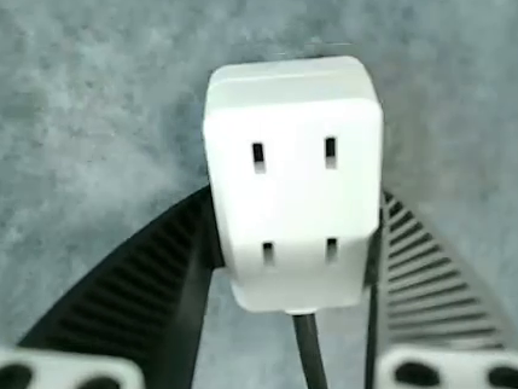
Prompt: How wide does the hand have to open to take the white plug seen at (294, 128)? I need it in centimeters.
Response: 3.1 cm

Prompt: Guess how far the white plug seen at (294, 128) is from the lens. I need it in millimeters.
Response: Roughly 95 mm.

